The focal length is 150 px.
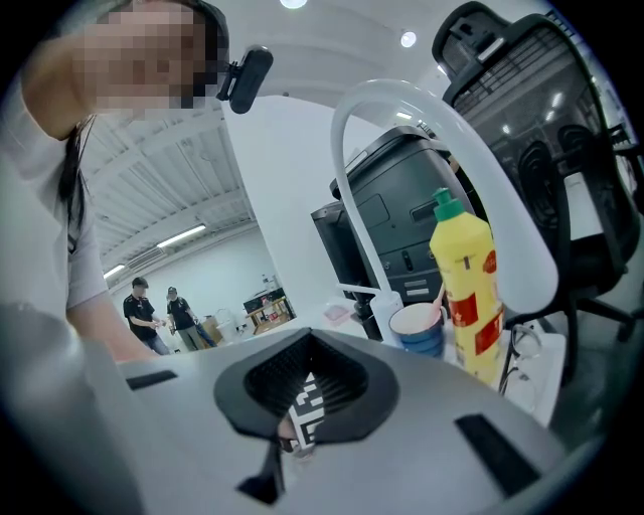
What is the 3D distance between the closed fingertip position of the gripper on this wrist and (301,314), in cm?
60.0

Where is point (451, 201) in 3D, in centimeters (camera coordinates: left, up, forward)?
(-11.7, 4.8, 10.4)

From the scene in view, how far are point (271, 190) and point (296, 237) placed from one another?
270 millimetres

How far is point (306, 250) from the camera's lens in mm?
686

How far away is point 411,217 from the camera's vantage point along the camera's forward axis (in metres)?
0.51

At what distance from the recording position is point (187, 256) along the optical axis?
306.2 centimetres

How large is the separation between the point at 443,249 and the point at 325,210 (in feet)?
3.24

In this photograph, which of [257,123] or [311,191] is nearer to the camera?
[257,123]

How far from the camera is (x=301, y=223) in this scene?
0.69 m

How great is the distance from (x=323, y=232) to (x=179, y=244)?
4009 mm

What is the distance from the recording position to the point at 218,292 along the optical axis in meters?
3.19

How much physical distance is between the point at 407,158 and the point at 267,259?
11.373 feet

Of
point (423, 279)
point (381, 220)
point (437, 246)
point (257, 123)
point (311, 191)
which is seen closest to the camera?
point (437, 246)

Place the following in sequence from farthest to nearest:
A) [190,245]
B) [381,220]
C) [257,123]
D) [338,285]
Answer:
[190,245] > [257,123] > [381,220] > [338,285]

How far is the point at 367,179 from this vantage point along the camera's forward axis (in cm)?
59.6

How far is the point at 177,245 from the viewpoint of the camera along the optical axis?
9.838 ft

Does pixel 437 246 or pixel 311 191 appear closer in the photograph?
pixel 437 246

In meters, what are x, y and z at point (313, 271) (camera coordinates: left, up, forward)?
(0.021, -0.064, 0.683)

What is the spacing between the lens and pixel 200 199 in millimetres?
2283

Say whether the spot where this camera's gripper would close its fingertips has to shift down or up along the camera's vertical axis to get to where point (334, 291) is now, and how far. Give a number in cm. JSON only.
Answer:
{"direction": "down", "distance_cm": 10.6}

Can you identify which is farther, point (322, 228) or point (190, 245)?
point (190, 245)

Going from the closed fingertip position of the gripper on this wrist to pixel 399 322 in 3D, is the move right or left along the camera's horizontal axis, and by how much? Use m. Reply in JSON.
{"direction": "right", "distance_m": 0.128}

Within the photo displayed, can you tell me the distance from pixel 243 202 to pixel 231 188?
0.51 metres

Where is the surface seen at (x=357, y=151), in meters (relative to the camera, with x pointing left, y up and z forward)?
(-0.539, 1.434, 1.789)

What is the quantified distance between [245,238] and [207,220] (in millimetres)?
953

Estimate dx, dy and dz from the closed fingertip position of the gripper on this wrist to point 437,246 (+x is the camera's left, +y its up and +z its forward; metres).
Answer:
(-0.119, 0.062, 0.015)

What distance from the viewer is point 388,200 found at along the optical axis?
21.93 inches
